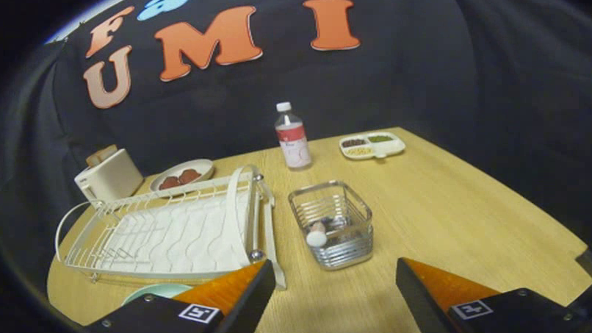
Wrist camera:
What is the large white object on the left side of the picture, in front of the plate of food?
A dish drying rack

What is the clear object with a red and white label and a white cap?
It is a plastic bottle.

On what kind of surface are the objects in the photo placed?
The objects are placed on a light wooden table.

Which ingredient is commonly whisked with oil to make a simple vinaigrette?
Vinegar

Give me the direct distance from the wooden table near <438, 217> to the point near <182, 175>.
64 cm

